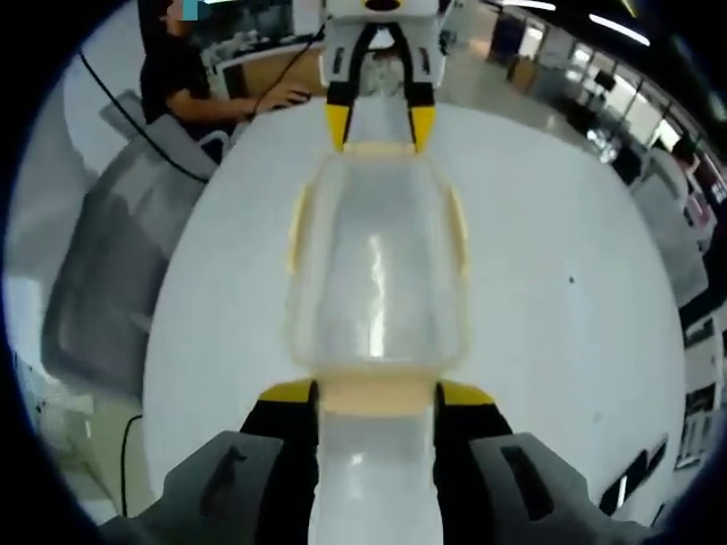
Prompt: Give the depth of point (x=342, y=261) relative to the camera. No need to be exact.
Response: Approximately 0.26 meters.

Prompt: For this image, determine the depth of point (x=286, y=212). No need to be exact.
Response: Approximately 0.30 meters.

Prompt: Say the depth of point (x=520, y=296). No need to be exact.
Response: Approximately 0.25 meters.

